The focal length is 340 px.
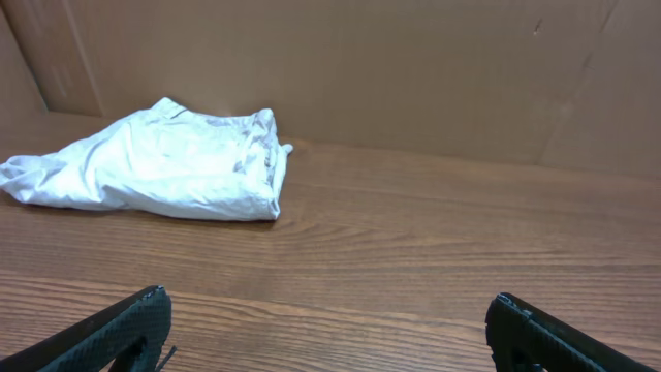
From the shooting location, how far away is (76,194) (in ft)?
1.224

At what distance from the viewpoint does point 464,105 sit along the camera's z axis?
1.868 feet

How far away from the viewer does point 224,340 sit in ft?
0.868

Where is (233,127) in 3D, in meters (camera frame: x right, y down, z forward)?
(-0.160, -0.097, 0.548)

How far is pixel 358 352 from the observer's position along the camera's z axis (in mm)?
266

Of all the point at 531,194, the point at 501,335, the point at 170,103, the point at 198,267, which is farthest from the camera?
the point at 170,103

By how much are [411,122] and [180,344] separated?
19.00 inches

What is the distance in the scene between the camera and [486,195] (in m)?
0.506

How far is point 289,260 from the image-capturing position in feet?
1.143

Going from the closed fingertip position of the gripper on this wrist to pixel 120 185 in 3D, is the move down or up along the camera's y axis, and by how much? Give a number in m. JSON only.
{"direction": "up", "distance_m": 0.036}

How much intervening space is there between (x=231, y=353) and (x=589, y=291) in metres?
0.360

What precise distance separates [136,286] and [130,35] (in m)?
0.433

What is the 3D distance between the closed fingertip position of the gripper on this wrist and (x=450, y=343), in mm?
233

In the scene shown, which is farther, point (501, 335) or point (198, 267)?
point (198, 267)

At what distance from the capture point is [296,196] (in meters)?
0.454

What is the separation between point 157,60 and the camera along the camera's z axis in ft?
1.820

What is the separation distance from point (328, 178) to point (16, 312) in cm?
36.5

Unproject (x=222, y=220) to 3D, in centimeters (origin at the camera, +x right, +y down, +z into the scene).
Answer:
(-12.9, 4.0, 39.5)

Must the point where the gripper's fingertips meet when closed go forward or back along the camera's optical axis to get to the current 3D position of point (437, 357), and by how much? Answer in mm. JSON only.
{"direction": "forward", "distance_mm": 174}

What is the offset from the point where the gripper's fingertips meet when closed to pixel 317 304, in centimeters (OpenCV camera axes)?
(-1.2, 7.2, 20.8)

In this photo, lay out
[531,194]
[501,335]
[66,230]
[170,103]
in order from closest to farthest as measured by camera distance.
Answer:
[501,335] < [66,230] < [531,194] < [170,103]

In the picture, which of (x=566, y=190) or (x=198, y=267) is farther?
(x=566, y=190)

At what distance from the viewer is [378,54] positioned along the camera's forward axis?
53.2 centimetres

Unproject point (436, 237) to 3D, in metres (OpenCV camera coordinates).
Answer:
(0.127, 0.061, 0.407)

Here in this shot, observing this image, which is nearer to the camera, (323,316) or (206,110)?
(323,316)

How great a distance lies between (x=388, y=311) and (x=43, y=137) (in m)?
0.589

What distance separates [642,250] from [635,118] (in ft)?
0.908
